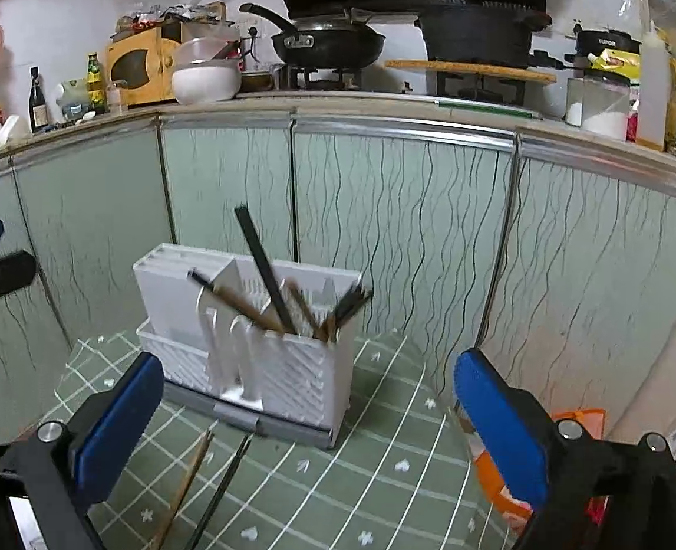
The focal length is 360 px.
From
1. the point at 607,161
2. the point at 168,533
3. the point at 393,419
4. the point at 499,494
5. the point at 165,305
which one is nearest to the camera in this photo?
the point at 168,533

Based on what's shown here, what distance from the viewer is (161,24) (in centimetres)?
90.5

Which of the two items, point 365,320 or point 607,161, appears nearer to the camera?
point 607,161

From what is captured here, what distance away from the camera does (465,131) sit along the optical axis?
559 millimetres

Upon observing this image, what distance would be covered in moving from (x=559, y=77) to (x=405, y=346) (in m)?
0.907

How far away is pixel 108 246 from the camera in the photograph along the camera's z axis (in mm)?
829

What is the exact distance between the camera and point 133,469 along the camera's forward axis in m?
0.315

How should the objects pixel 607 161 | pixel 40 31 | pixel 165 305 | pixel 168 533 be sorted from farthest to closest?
pixel 40 31 > pixel 607 161 > pixel 165 305 > pixel 168 533

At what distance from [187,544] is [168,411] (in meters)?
0.184

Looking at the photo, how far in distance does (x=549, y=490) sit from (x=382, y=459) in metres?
0.347

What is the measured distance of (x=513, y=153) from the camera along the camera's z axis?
0.533 meters

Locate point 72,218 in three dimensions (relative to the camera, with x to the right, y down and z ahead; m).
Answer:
(-0.645, -0.133, 0.705)

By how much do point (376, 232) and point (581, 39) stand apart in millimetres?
761

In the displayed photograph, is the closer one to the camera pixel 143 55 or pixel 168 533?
pixel 168 533

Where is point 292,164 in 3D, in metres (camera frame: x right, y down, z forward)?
(-0.096, -0.234, 0.741)

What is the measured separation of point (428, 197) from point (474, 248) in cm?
12.8

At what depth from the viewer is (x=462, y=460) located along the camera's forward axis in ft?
1.169

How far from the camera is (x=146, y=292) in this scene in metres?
0.362

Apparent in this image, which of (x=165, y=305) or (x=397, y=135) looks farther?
(x=397, y=135)

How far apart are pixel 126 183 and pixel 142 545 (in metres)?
0.868

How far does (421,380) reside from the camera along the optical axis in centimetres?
47.0

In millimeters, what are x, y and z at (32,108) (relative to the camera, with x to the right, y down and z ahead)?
(-1071, -579, 833)

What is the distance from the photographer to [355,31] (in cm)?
76.5
